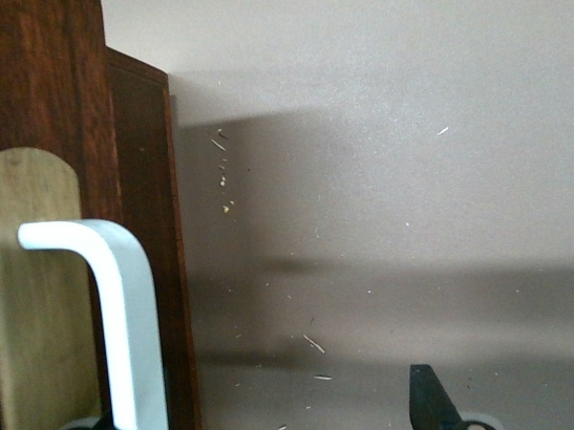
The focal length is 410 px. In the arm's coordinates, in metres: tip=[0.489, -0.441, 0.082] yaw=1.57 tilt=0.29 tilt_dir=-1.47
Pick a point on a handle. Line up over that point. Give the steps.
Handle: at (113, 325)
Spot straight below the gripper: (345, 305)
Offset right in the image ≈ -0.024 m
Offset up in the image ≈ 0.043 m, after correcting for the viewing angle (in raw pixels, the point is below the landing spot)
Image right, in the arm's axes = (cos(yaw), sin(yaw)) = (cos(1.57), sin(1.57)) = (0.001, 1.000)
Image up, in the arm's axes = (-sin(yaw), cos(yaw)) = (-1.000, 0.001)
Move = offset right × image right + offset up × image up = -0.024 × (0.001, 1.000) + 0.043 × (-1.000, 0.001) = (-0.043, -0.024) m
Goal = tip + move = (0.489, -0.441) + (-0.043, -0.024) = (0.446, -0.465) m
Distance to move = √((-0.043)² + (-0.024)²) = 0.049 m
Lined up before the move (within 0.02 m)? 0.049 ≥ 0.02, so no
